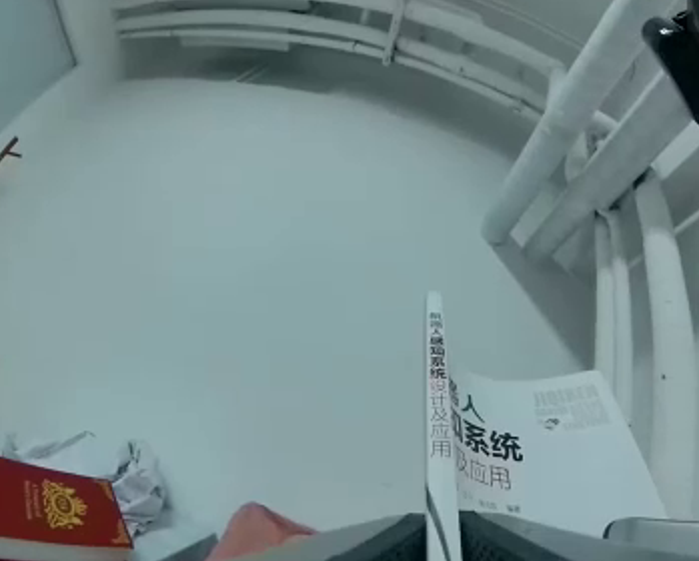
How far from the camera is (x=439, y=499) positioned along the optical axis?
0.08 meters

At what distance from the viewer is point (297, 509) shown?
522 mm

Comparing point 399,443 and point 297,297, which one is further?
point 297,297

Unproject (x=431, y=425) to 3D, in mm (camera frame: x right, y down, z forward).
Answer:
(30, 55, 104)

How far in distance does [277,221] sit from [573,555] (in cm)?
94.0

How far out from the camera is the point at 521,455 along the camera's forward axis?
0.13m

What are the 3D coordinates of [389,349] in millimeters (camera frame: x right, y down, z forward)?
(96, 170, 734)

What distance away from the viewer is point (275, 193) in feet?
3.17

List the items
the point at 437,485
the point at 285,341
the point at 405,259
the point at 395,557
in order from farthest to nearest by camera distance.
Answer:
the point at 405,259 > the point at 285,341 > the point at 437,485 > the point at 395,557

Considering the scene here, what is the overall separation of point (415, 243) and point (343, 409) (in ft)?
1.76

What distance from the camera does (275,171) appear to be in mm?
1019

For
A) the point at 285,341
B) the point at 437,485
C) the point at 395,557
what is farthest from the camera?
the point at 285,341

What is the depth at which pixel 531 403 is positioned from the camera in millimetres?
155

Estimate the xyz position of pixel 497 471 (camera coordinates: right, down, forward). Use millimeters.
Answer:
(77, 103, 127)

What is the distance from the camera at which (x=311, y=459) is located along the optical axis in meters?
0.59

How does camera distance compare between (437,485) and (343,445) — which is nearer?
(437,485)

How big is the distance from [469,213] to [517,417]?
98.7cm

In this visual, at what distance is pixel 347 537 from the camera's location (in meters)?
0.07

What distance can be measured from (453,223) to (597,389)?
899mm

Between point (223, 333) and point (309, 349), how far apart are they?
209mm

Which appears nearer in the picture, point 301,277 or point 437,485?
point 437,485

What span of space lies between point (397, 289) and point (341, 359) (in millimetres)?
252

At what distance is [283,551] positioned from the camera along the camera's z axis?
6.2 cm
